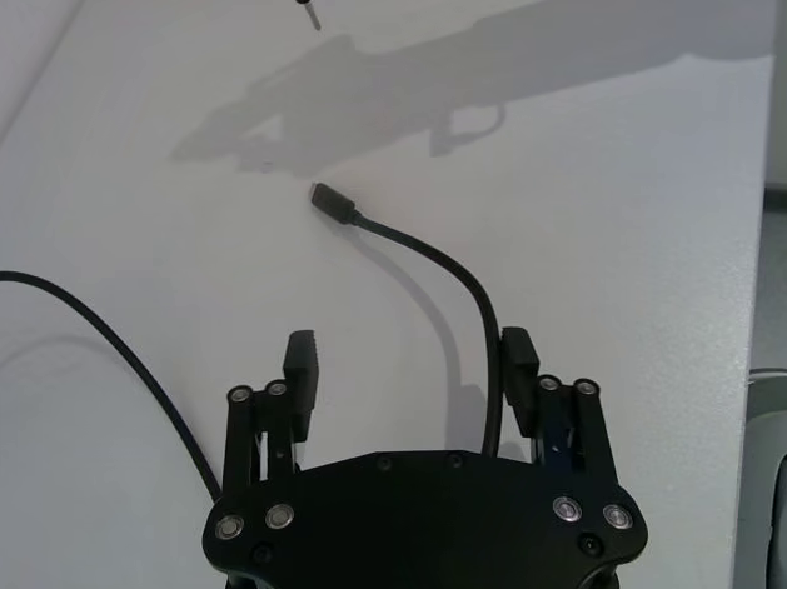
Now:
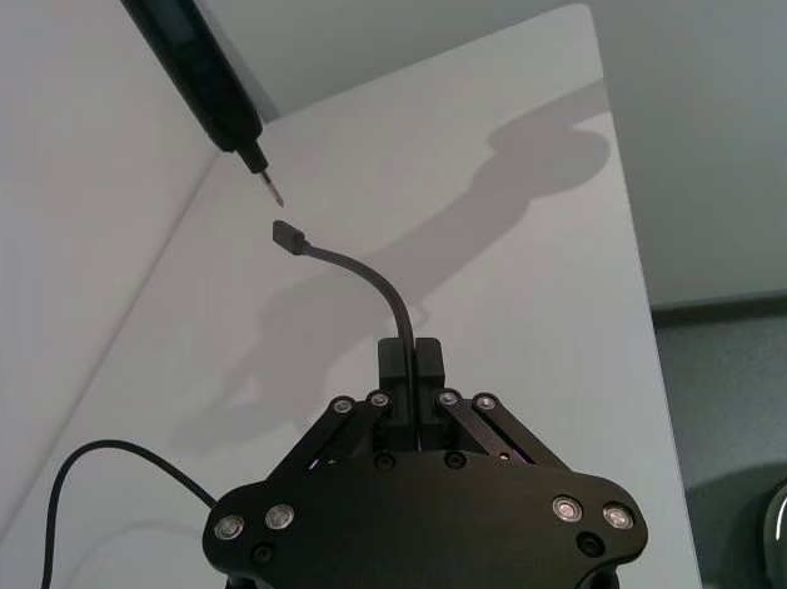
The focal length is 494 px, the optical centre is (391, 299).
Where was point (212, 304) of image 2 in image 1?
[157, 85]
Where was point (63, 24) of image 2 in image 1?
out of view
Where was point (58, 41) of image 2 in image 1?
out of view
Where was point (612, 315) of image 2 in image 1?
[705, 215]
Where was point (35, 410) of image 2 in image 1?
out of view
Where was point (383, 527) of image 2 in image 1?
on the gripper
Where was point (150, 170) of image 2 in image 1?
out of view
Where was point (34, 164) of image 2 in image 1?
out of view
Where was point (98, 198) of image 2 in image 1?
out of view
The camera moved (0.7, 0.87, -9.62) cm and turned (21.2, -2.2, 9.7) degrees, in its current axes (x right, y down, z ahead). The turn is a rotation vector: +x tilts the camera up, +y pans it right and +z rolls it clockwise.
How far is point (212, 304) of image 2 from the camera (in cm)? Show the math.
In image 1: (157, 85)
Lens distortion: small
With the camera's turn undone = (157, 85) rotated by (-21.2, 2.2, -9.7) degrees = (180, 317)
Shift in x = 180 - 212 = -32 px
Pixels from centre = 180 - 391 = -211 px
Depth = (focal length * move right - pixels from centre * move ahead) / shift = (494 * 0.7 - (-211) * (-9.62)) / (-32) = (345.8 - 2029.82) / (-32) = -1684.02 / (-32) = 52.6 cm
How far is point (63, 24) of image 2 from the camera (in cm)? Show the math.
In image 1: out of view, so can't triangulate
Depth by eye ≈ 58.3 cm
